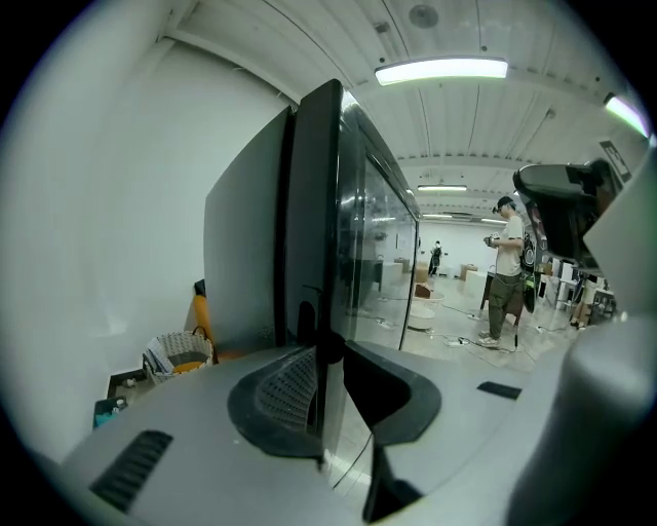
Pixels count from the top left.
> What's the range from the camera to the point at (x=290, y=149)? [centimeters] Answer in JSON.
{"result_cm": 9.9}
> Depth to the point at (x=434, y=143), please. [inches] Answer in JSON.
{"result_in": 77.9}
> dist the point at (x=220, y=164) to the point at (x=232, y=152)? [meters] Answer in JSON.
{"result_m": 0.176}
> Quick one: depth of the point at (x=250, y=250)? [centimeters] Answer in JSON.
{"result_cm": 12.4}
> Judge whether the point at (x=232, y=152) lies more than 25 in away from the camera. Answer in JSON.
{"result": true}
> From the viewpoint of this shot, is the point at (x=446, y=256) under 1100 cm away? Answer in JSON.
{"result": true}
